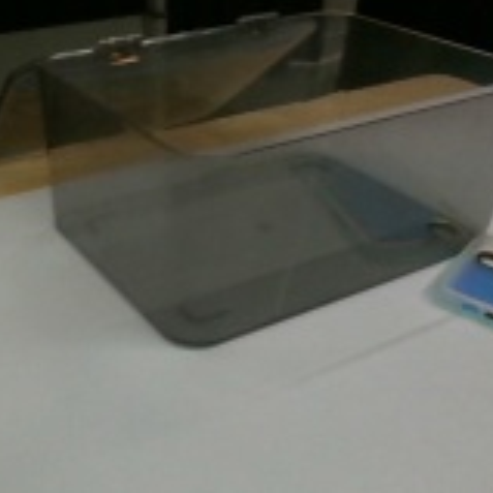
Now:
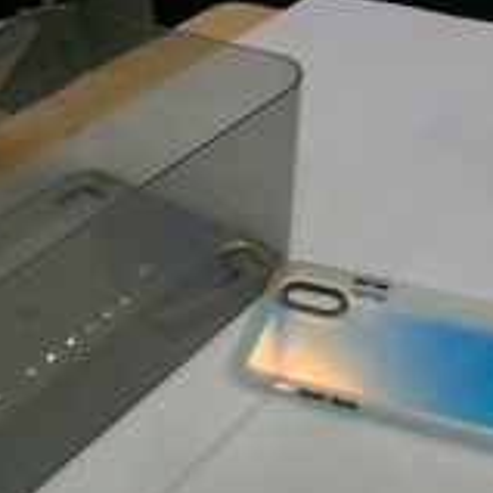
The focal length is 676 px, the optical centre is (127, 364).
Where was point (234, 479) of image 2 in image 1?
[424, 354]
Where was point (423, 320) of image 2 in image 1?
out of view
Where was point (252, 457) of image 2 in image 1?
[440, 345]
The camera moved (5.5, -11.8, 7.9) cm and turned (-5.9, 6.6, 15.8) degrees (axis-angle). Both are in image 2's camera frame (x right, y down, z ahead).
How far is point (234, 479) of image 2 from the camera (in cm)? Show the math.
Same point in image 1: (424, 354)
Lens distortion: small
Without the rotation = (424, 354) rotated by (5.9, -6.6, -15.8) degrees = (316, 219)
Parallax in y = 219 - 479 = -260 px
Pixels from centre = 219 - 364 = -145 px
Depth = (focal length * move down - pixels from centre * move ahead) / parallax = (676 * (-11.8) - (-145) * 7.9) / (-260) = (-7976.8 - (-1145.5)) / (-260) = -6831.3 / (-260) = 26.3 cm
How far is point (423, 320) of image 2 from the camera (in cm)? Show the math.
Same point in image 1: out of view, so can't triangulate
Depth by eye: about 30.2 cm
